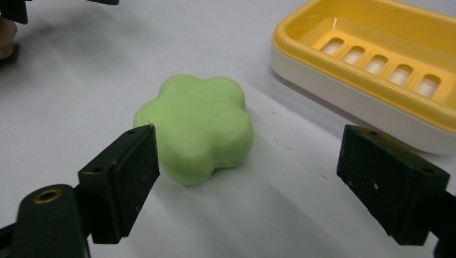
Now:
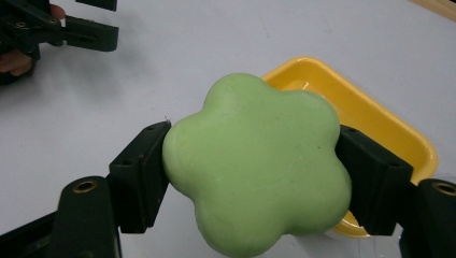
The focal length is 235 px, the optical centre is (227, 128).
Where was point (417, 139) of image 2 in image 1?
out of view
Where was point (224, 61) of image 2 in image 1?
[238, 19]
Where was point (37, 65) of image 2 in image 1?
[18, 49]
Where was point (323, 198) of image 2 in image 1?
moved
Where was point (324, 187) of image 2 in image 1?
moved
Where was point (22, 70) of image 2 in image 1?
[2, 53]
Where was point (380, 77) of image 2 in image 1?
hidden
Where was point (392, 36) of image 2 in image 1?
out of view
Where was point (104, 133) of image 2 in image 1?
[119, 103]
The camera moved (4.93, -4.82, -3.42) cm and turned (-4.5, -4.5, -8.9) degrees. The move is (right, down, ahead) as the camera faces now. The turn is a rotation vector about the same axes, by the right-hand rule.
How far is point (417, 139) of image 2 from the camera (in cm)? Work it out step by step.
Same point in image 1: out of view, so can't triangulate
Depth: about 15.8 cm
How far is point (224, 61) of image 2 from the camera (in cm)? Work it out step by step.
Same point in image 1: (238, 19)
Lens distortion: small
Corrected for the turn = (238, 19) rotated by (4.5, 4.5, 8.9) degrees = (277, -1)
Parallax in y = -1 - 61 = -62 px
Pixels from centre = -1 - 128 = -129 px
Depth = (focal length * move down - pixels from centre * move ahead) / parallax = (235 * (-4.82) - (-129) * (-3.42)) / (-62) = (-1132.7 - 441.18) / (-62) = -1573.88 / (-62) = 25.4 cm
